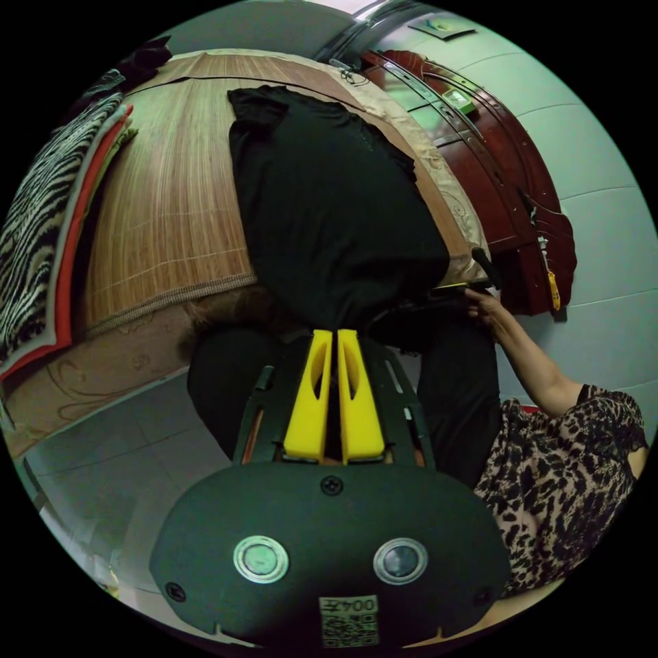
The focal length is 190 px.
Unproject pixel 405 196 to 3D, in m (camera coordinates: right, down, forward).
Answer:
(0.213, -0.402, 0.451)

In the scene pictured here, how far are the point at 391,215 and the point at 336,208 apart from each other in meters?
0.162

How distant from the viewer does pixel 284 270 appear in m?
0.246

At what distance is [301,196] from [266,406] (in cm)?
33.3

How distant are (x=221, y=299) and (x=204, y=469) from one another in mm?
784

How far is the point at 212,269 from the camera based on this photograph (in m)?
0.199

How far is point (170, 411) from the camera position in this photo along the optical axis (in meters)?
0.565

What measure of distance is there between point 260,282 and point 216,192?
16.1 centimetres

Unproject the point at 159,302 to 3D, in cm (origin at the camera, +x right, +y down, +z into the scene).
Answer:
(-19.0, -3.6, 16.0)

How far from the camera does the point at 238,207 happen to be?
22.1 cm

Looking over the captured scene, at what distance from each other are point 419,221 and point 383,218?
0.174 metres

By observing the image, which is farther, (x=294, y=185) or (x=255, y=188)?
(x=294, y=185)

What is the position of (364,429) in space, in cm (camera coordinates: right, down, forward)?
(1.2, 3.5, 6.7)

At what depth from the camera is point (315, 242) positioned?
0.907ft

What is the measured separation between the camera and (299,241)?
0.861 feet

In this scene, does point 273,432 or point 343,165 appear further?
point 343,165

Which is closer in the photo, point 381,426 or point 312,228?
point 381,426

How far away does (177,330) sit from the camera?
0.193 metres

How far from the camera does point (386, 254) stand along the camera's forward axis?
0.356 metres

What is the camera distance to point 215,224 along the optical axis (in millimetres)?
203

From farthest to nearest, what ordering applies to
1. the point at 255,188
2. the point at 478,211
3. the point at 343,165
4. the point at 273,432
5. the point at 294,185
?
the point at 478,211, the point at 343,165, the point at 294,185, the point at 255,188, the point at 273,432

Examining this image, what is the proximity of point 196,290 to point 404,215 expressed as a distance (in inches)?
19.19

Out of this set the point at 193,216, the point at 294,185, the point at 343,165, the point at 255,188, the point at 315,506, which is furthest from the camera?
the point at 343,165
